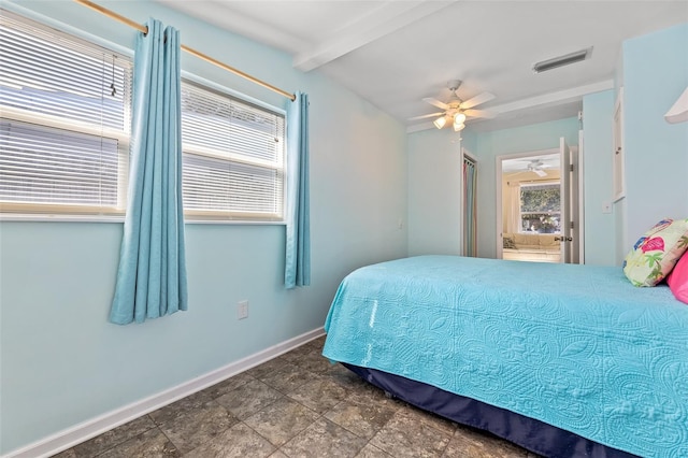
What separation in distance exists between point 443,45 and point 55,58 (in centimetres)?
239

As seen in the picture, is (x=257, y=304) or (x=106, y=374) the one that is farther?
(x=257, y=304)

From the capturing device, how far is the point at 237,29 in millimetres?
2025

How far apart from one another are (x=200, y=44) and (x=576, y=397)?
2736mm

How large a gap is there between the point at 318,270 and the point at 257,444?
1.49 m

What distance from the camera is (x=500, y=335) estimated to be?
1.34m

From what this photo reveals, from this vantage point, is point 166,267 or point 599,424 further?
point 166,267

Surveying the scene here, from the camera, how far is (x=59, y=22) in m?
1.35

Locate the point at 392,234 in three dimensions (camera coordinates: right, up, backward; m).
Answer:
(0.64, -0.08, -3.77)

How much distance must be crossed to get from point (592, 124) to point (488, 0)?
1.91 meters

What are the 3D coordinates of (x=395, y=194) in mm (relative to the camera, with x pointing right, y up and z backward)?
(671, 459, -3805)

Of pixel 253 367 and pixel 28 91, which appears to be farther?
pixel 253 367

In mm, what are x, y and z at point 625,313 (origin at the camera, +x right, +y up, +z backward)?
(1091, -328, -1125)

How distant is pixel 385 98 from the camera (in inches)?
127

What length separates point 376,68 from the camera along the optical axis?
261 cm

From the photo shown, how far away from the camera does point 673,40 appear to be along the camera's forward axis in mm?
2051

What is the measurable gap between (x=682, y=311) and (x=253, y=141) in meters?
2.44

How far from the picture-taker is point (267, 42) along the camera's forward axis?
222 cm

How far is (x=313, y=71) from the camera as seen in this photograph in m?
2.65

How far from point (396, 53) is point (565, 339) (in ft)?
7.50

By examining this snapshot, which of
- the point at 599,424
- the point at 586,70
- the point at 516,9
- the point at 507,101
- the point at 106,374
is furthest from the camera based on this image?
the point at 507,101

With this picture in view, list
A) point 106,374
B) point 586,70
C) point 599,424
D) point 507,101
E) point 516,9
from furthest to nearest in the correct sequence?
1. point 507,101
2. point 586,70
3. point 516,9
4. point 106,374
5. point 599,424

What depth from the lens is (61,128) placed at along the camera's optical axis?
1.38 m
